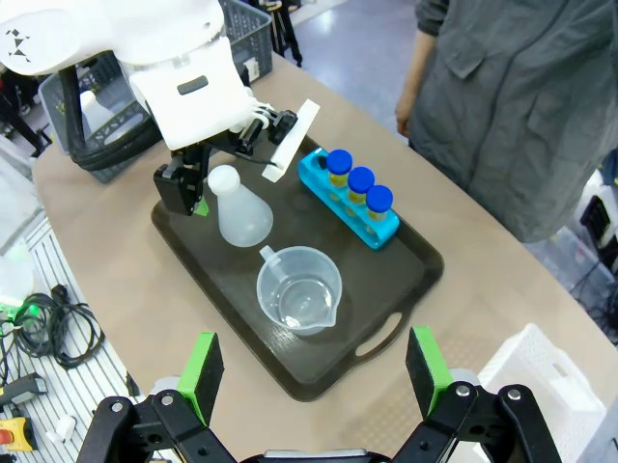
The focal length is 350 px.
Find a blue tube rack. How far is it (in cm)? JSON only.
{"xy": [340, 204], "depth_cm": 51.9}
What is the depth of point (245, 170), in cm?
58.2
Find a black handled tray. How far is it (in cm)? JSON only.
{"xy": [386, 280], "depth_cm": 49.7}
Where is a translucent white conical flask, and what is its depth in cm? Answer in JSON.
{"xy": [242, 206], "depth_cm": 45.2}
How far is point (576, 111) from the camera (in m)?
0.336
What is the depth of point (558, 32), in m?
0.298
